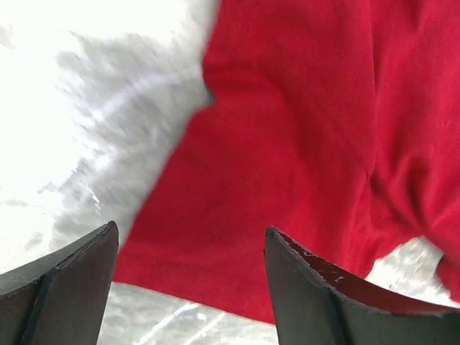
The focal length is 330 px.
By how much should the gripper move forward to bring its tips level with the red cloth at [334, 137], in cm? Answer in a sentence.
The forward distance from the fingertips along the gripper's axis to the red cloth at [334, 137] is 7.4 cm.

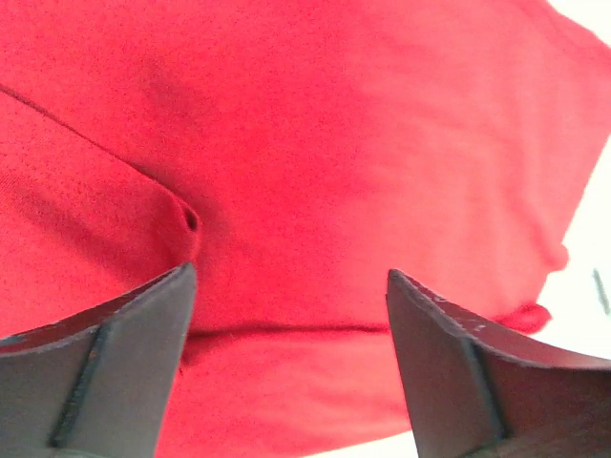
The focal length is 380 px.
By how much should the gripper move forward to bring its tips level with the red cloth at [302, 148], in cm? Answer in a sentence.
The forward distance from the fingertips along the gripper's axis to the red cloth at [302, 148] is 8.5 cm.

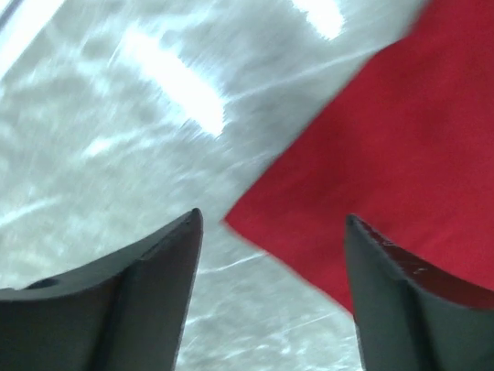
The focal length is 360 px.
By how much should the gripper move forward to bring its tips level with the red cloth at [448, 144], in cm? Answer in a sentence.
The forward distance from the fingertips along the gripper's axis to the red cloth at [448, 144] is 7.0 cm.

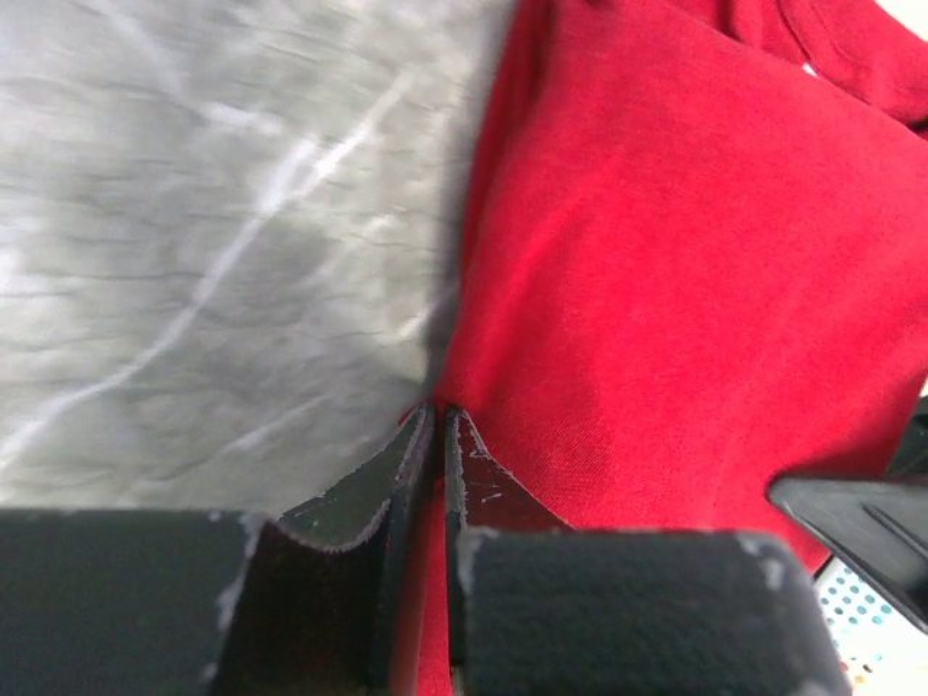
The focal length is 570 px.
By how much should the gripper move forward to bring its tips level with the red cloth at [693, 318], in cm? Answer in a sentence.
The forward distance from the fingertips along the gripper's axis to the red cloth at [693, 318] is 4.1 cm.

